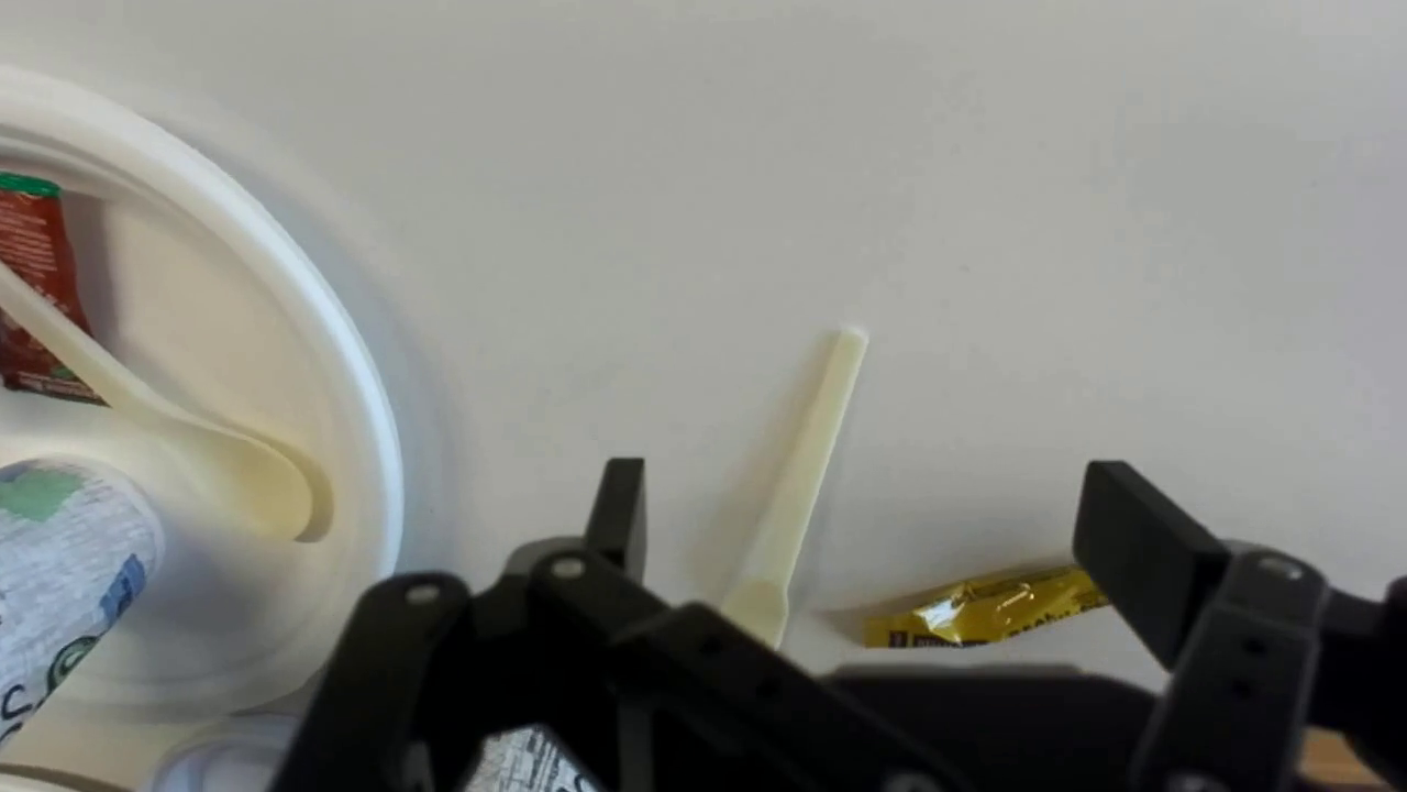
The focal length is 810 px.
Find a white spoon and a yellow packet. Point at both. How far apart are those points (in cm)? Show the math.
White spoon: pixel (237, 468), depth ~ 27.0 cm
Yellow packet: pixel (990, 606), depth ~ 27.6 cm
Difference across the image ~ 25.8 cm
Depth difference = 27.6 - 27.0 = 0.6 cm
Straight-line distance = sqrt(difference across the image**2 + depth difference**2) = sqrt(25.8**2 + 0.6**2) = 25.8 cm
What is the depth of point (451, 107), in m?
0.230
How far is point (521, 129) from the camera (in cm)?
23.1
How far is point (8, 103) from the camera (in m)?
0.220
